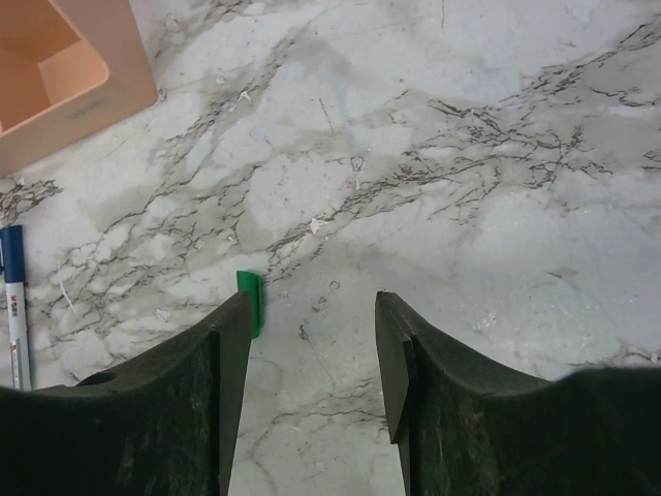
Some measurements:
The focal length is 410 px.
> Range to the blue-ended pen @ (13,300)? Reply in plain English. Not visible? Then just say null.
The blue-ended pen @ (13,300) sits about 11 inches away.
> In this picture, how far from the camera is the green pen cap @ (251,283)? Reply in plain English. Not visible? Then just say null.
It's roughly 10 inches from the lens.
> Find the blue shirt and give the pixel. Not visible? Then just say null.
null
